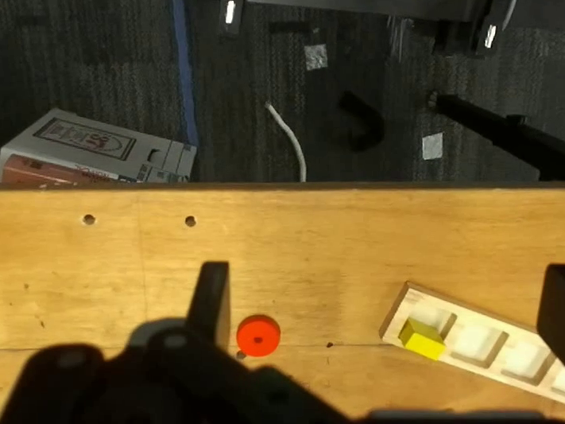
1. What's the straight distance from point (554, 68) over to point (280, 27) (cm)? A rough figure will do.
64 centimeters
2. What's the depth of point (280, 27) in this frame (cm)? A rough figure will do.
128 centimeters
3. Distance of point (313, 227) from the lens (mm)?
472 millimeters
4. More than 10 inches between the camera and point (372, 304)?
yes
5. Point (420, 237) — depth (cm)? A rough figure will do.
48 centimeters
